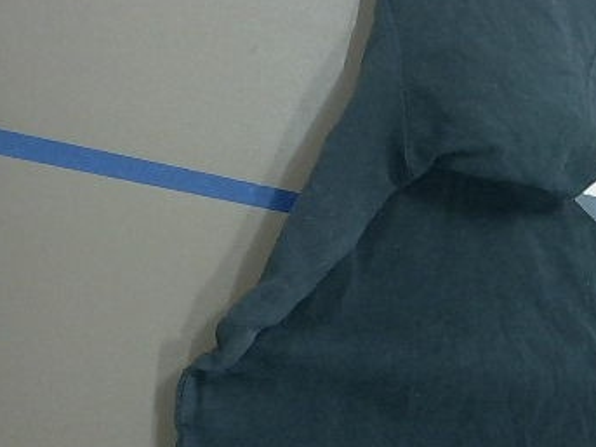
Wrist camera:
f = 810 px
Measured from the camera, the spot at pixel (117, 239) is 12.7 in away.
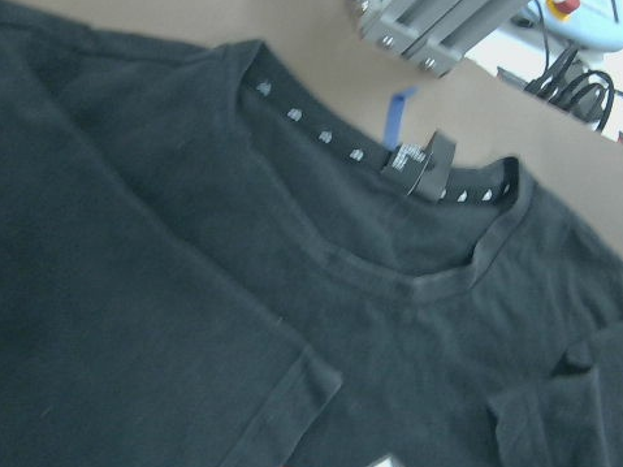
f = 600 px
Measured from the camera, the spot at pixel (419, 416) is 11.9 in away.
